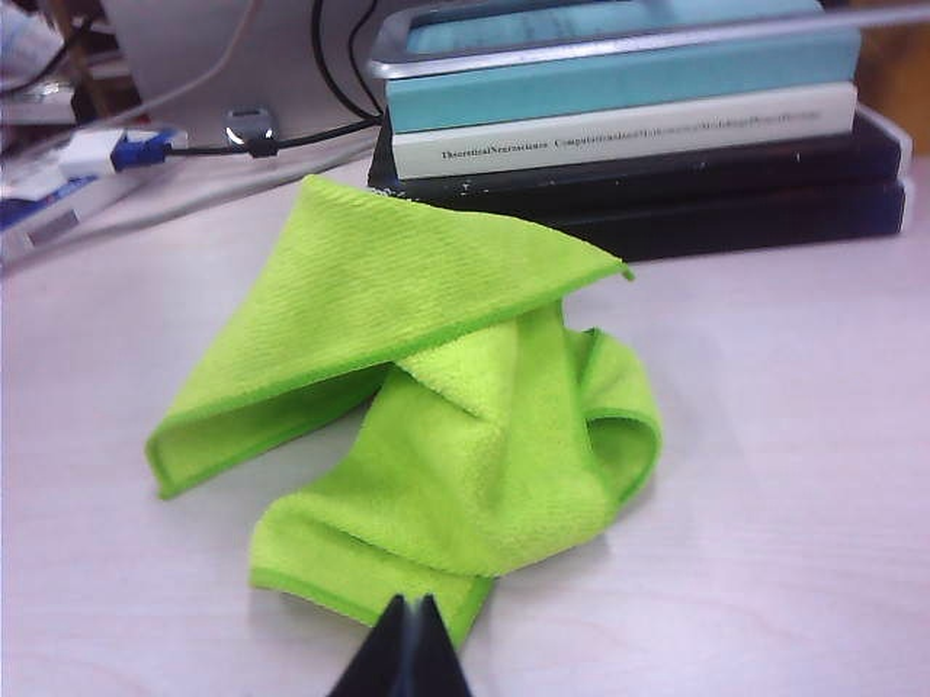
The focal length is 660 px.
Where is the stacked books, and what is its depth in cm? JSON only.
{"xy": [627, 116], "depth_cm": 35.9}
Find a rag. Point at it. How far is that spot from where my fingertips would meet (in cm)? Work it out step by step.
Where the fingertips would meet: at (411, 603), depth ≈ 9.6 cm
Rag: at (435, 405), depth ≈ 21.9 cm
Forward = object depth - fingertip depth = 21.9 - 9.6 = 12.3 cm
Right of the fingertips ≈ -0.4 cm
Down from the fingertips ≈ -1.7 cm
Total distance = √(forward² + right² + down²) = √(12.3² + (-0.4)² + (-1.7)²) = 12.4 cm
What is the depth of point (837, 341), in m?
0.297
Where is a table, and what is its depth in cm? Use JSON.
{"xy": [783, 479], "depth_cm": 24.1}
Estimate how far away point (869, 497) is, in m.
0.231
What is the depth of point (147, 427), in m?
0.306
